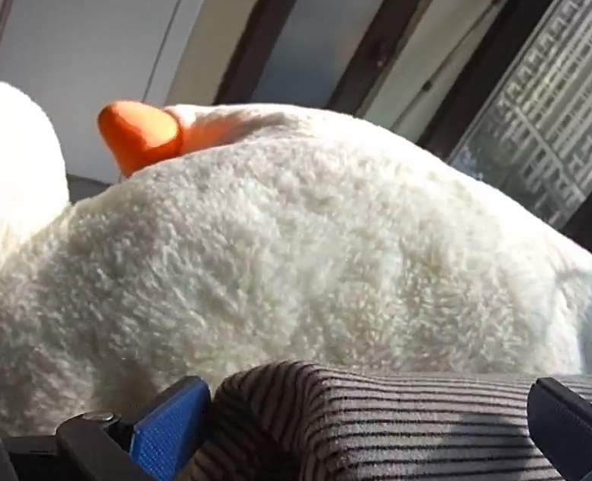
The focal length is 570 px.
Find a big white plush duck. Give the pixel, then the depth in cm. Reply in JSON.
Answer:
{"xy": [252, 262], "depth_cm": 20.1}

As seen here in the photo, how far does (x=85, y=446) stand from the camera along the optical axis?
0.291 ft

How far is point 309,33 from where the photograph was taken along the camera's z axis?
1.531m

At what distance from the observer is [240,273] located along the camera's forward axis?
198mm

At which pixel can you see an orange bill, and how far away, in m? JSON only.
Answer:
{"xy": [141, 136], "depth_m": 0.385}

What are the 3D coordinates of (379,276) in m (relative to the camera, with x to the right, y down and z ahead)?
(0.031, 0.014, 0.214)

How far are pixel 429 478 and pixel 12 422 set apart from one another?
13.1 cm

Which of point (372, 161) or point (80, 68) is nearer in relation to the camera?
point (372, 161)

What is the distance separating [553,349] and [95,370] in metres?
0.191

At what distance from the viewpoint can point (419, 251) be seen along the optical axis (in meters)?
0.226

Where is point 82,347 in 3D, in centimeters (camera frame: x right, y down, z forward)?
(-7.2, 3.5, 17.9)

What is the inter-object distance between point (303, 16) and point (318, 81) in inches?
8.60

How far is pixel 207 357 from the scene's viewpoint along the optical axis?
0.600 feet

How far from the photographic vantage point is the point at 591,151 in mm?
1215

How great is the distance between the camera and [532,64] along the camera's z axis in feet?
4.788

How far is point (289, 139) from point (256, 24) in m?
1.330

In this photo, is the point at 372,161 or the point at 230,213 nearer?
the point at 230,213

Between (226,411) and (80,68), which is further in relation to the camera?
(80,68)

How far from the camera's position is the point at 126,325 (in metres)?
0.183
